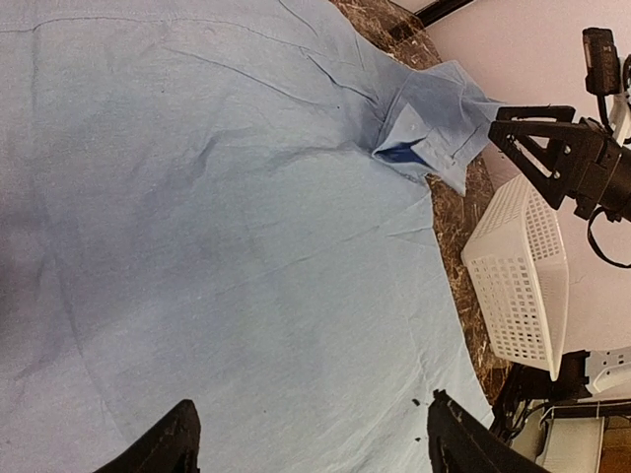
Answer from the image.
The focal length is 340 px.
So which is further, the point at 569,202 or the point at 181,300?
The point at 569,202
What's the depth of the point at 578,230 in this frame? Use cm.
55 centimeters
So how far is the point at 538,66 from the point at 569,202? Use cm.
29 centimeters
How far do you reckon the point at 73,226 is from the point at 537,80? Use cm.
77 centimeters
